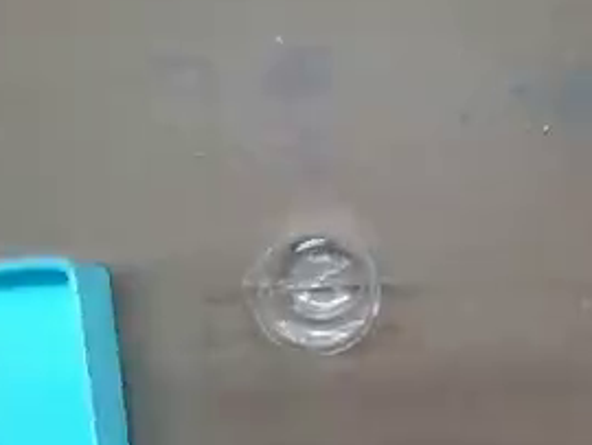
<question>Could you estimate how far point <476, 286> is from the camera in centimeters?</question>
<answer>Its depth is about 59.8cm.</answer>
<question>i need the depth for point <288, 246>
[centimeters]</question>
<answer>Approximately 60.6cm.</answer>
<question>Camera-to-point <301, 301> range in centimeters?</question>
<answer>Roughly 60.6cm.</answer>
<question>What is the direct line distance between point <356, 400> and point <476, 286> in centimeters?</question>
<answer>Approximately 12.0cm.</answer>
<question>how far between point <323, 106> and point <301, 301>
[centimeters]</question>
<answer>Somewhere around 13.7cm.</answer>
